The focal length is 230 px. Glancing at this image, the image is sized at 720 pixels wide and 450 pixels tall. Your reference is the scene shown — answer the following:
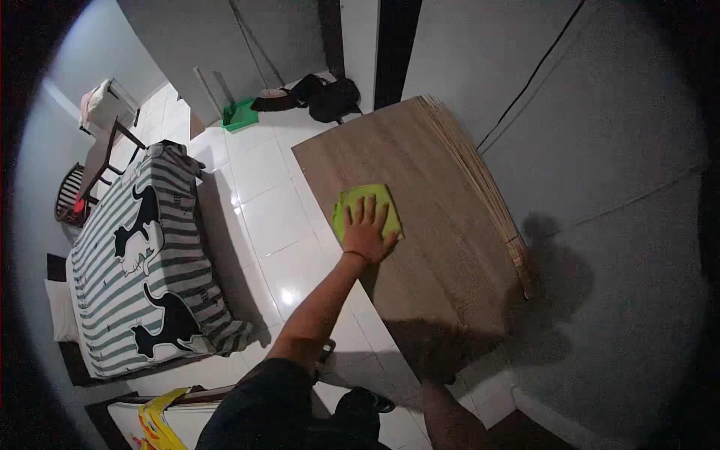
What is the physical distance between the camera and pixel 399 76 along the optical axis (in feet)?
3.111

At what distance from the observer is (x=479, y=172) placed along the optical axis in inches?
24.83

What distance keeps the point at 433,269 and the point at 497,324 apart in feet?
0.847

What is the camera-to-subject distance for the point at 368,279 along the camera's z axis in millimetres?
548

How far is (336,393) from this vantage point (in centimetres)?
99.8

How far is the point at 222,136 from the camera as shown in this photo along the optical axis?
5.422 ft

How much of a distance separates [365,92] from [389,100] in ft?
0.680

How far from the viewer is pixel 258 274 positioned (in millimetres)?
1294

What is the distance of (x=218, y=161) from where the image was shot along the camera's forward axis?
1575 mm

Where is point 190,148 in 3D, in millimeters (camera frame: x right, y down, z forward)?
(-1601, -693, 1583)

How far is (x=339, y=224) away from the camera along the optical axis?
57.6 centimetres

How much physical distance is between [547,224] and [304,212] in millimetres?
1292

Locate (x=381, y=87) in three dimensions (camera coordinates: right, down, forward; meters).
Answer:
(0.089, -0.733, 1.071)

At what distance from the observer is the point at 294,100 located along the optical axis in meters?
1.624

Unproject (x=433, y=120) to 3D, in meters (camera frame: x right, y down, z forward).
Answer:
(0.228, -0.343, 0.681)

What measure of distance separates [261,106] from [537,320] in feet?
7.206
